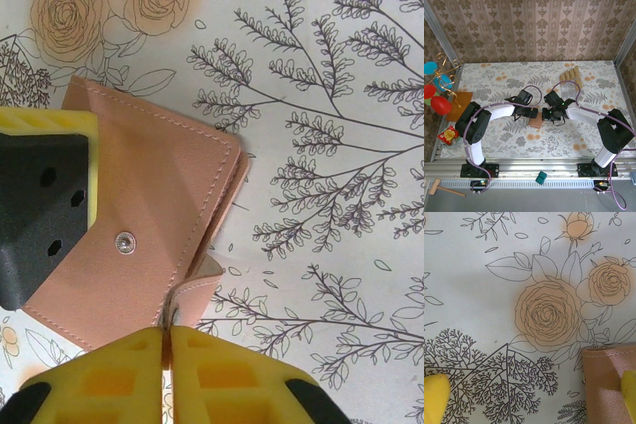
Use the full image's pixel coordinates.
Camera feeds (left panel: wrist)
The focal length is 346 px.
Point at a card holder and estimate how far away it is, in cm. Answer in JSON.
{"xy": [160, 203], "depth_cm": 13.0}
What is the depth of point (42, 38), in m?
0.151
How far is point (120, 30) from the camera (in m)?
0.137
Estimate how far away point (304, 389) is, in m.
0.060
